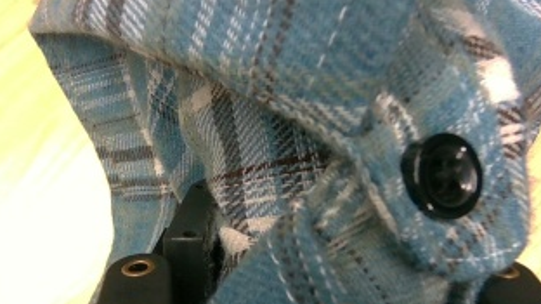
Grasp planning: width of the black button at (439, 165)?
1.2 cm
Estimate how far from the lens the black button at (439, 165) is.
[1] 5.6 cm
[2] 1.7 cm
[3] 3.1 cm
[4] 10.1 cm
[1]
